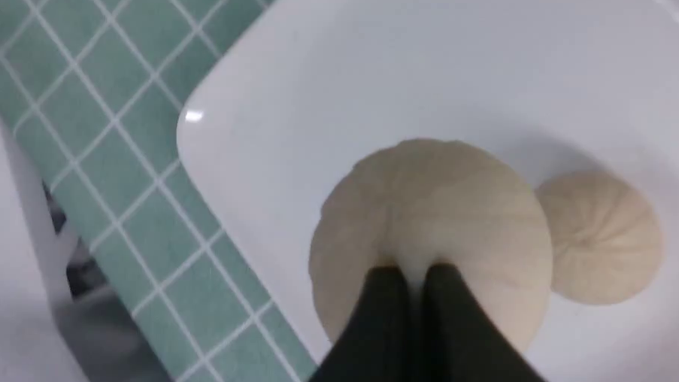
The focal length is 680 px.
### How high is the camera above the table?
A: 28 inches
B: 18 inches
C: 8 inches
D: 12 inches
D

